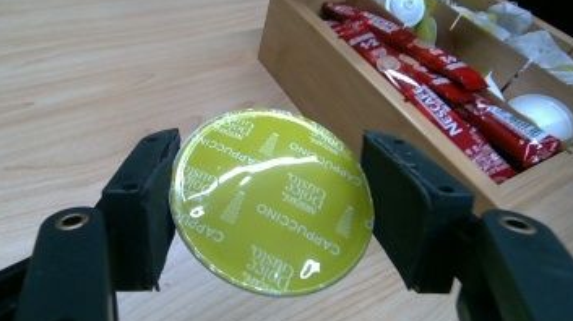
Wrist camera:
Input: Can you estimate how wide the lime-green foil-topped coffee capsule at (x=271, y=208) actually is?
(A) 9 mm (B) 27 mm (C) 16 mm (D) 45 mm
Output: D
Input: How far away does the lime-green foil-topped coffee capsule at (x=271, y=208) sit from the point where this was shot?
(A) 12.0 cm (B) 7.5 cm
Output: B
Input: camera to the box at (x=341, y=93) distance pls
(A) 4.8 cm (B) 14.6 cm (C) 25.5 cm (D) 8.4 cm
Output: C
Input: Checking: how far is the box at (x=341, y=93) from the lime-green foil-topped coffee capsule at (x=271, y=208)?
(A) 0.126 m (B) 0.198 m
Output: B
